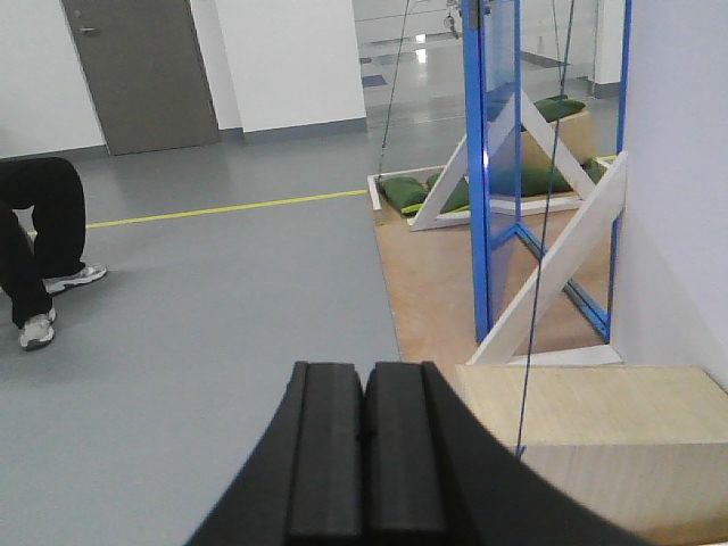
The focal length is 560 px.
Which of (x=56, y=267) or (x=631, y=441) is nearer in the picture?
(x=631, y=441)

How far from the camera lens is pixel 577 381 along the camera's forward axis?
3.487ft

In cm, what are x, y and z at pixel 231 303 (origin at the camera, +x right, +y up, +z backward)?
(-51.2, -19.3, -219.1)

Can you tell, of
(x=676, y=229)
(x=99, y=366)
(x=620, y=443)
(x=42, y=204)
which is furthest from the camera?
(x=42, y=204)

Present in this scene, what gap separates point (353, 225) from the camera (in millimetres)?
2763

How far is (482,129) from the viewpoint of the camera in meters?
1.378

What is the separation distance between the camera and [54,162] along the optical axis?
236.4 centimetres

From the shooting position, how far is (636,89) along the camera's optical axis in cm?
124.7

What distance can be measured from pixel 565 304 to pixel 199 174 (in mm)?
2908

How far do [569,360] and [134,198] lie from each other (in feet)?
9.870

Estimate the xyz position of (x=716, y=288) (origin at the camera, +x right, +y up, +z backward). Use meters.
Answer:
(0.654, -0.065, -1.050)

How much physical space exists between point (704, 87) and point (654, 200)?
0.953ft

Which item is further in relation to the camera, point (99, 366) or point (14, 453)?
point (99, 366)

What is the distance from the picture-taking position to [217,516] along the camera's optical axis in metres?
0.073

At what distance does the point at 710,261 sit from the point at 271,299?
1.515 m

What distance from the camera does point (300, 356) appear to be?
1.802 m

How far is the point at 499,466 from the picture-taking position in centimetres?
8.1
